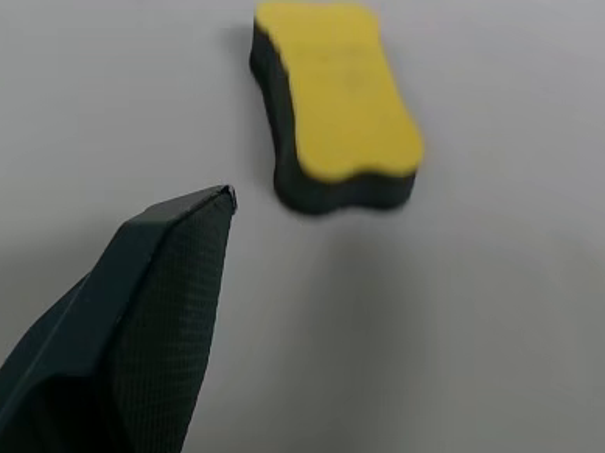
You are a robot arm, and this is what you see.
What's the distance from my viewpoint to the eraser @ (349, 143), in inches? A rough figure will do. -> The z-distance from the camera to the eraser @ (349, 143) is 6 in.
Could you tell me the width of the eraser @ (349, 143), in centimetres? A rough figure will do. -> The true width of the eraser @ (349, 143) is 4 cm.
